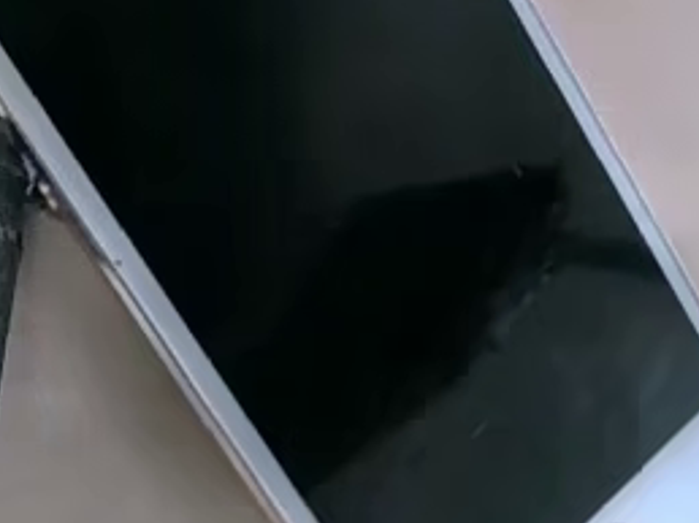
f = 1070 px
what is distance of point (675, 470) to the camera
No need to be exact. Use a full sentence. -> Point (675, 470) lies at roughly 12 cm from the camera.
Compute the depth of point (266, 266) in camera coordinates. No need to be exact. Use a full sentence. -> The distance between the lens and point (266, 266) is 10 cm.
Estimate how far from the lens point (50, 253) is. No need to be exact. Use a full sentence. -> Point (50, 253) sits 10 cm from the camera.
camera to point (180, 207) distance pls
No need to be exact. Use a full sentence. -> Point (180, 207) is at a depth of 10 cm.
Depth of point (136, 402) from the viewer? No need to be exact. Use a full sentence. -> Seen from the camera, point (136, 402) lies at a depth of 11 cm.
